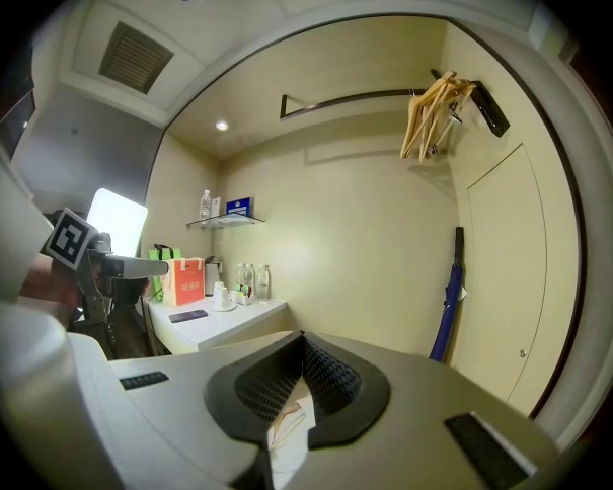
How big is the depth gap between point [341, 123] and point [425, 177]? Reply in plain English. 18.7 cm, approximately.
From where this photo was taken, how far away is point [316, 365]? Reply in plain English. 8.1 cm or so.
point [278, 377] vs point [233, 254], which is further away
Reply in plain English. Point [233, 254] lies farther out.
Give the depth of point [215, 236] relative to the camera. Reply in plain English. The camera is 118.2 cm from point [215, 236].
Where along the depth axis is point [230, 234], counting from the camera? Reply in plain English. 110.5 cm or so.
